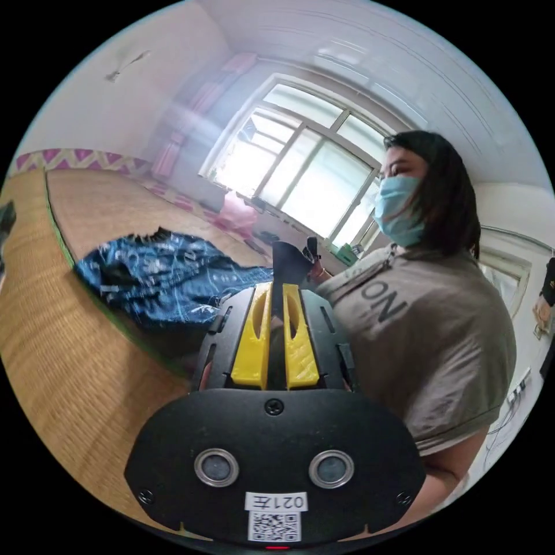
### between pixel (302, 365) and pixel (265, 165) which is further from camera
pixel (265, 165)

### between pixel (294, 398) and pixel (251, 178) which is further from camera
pixel (251, 178)

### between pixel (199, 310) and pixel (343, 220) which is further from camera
pixel (343, 220)

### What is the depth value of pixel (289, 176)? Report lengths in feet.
approx. 6.1 ft

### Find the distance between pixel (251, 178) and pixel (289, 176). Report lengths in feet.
approx. 1.6 ft

